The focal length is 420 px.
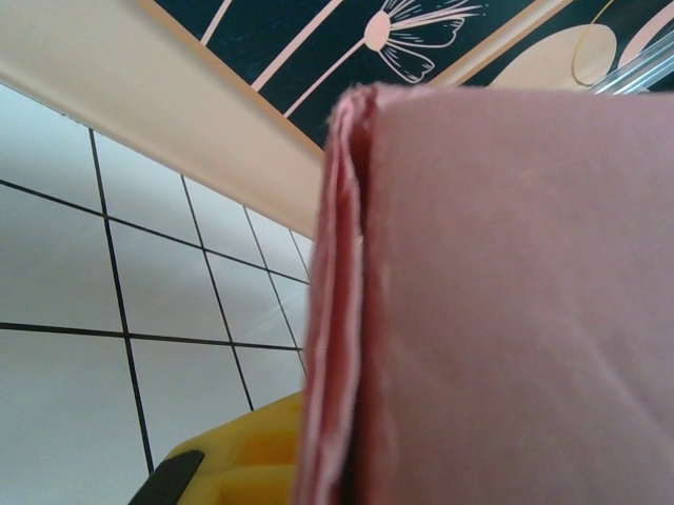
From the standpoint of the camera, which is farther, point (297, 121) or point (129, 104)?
point (297, 121)

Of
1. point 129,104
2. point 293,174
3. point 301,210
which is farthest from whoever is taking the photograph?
point 301,210

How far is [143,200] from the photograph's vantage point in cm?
36.2

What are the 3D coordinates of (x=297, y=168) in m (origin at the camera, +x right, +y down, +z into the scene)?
(-0.050, -0.115, 0.556)

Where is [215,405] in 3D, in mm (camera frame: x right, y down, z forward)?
(-86, 108, 297)

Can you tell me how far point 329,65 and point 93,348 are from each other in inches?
13.97

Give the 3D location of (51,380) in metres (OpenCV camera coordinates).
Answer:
(-0.147, 0.065, 0.214)

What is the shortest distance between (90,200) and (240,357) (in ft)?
0.556

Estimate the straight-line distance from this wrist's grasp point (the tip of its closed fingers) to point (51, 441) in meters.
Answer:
0.182

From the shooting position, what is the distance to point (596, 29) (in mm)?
563

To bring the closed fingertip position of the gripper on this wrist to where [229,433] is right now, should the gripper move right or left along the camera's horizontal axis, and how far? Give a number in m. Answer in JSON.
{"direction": "left", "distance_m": 0.019}

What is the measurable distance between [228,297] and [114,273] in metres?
0.115

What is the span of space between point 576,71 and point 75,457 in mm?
747

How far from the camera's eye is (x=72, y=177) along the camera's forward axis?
306 millimetres

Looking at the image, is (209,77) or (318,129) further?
(318,129)

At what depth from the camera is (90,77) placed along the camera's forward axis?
0.353 metres

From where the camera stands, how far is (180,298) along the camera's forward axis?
33.2cm

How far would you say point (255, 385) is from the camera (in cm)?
34.7

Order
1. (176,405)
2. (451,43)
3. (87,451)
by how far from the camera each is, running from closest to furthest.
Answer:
1. (87,451)
2. (176,405)
3. (451,43)

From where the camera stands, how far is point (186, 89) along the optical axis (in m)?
0.401

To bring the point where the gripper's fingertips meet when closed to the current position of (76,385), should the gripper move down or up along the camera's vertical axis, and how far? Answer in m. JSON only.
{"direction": "down", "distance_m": 0.037}

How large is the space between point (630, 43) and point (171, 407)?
30.44 inches

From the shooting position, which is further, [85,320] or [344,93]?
[344,93]

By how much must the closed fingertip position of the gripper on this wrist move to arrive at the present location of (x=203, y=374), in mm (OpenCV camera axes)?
(-98, 54, 213)

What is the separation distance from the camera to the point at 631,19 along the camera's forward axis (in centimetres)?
57.4

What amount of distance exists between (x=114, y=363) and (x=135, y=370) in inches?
0.57

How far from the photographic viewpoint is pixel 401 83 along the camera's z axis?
1.663ft
